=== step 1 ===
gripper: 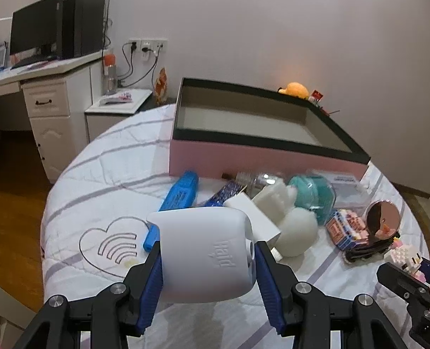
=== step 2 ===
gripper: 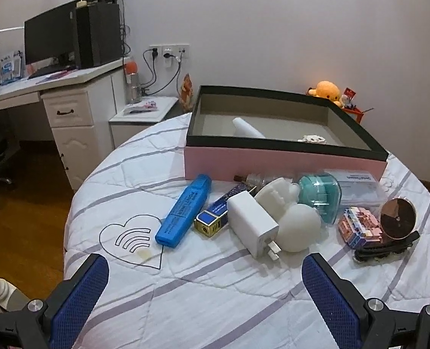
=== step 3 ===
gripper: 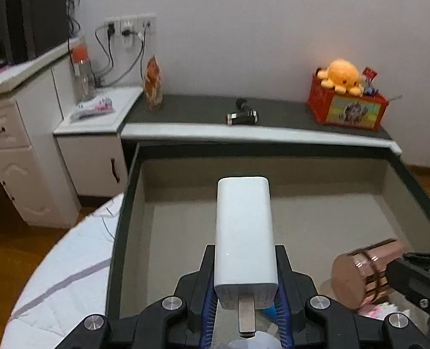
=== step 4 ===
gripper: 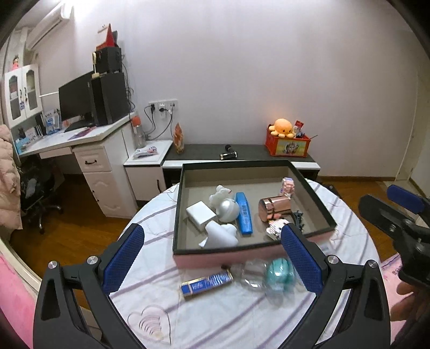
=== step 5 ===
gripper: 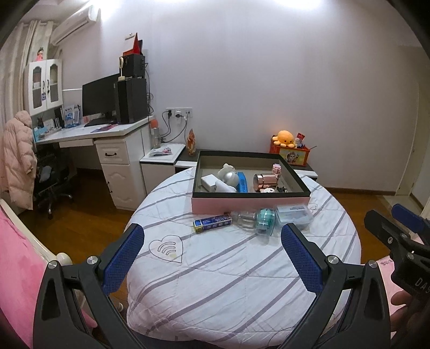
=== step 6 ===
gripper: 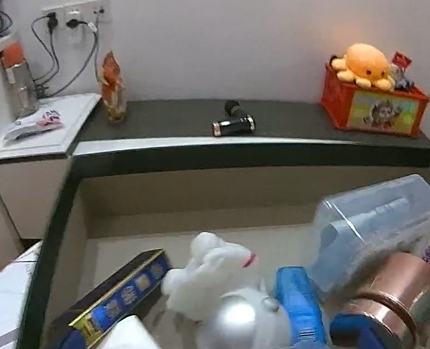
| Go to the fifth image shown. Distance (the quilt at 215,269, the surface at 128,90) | 129.0 centimetres |
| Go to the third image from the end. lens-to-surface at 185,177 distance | 40.5 centimetres |
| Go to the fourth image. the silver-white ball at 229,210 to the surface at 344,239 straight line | 26.3 centimetres |
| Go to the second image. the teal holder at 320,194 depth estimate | 21.9 centimetres |
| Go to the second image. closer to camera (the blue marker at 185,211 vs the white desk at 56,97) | the blue marker |
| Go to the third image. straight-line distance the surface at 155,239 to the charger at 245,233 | 14.5 centimetres |
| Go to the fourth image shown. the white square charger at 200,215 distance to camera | 30.2 centimetres |
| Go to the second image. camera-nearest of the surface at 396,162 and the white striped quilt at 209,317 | the white striped quilt at 209,317 |
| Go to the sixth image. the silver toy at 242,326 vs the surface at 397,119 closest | the silver toy at 242,326 |
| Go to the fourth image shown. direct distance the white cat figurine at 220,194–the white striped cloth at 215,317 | 21.7 centimetres |
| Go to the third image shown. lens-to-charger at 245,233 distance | 9.6 centimetres |
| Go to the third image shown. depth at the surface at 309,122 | 104.1 centimetres |
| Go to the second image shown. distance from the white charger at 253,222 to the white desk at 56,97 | 115.4 centimetres |
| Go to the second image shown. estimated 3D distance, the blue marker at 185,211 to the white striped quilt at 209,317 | 10.5 centimetres |
